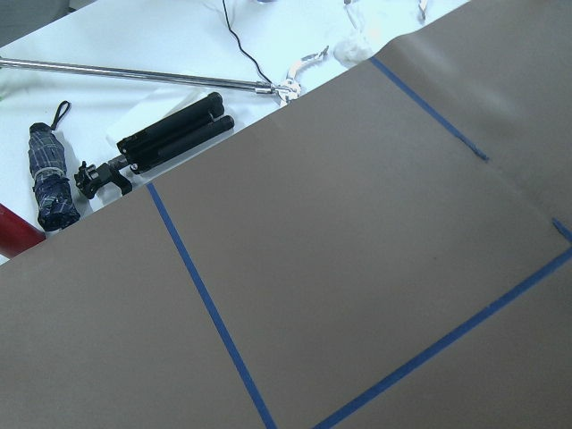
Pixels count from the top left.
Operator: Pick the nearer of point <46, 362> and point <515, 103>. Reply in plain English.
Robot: Of point <515, 103> and point <46, 362>, the one nearer the lens is point <46, 362>.
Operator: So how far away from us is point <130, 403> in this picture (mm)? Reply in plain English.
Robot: Along the camera's viewing axis, point <130, 403> is 462 mm out.
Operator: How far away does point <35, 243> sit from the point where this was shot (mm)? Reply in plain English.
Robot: The z-distance from the camera to point <35, 243> is 657 mm.
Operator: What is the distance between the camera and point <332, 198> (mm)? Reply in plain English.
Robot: In camera coordinates, point <332, 198> has a depth of 550 mm.
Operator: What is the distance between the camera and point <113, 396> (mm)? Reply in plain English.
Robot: The distance between the camera and point <113, 396> comes out to 468 mm.
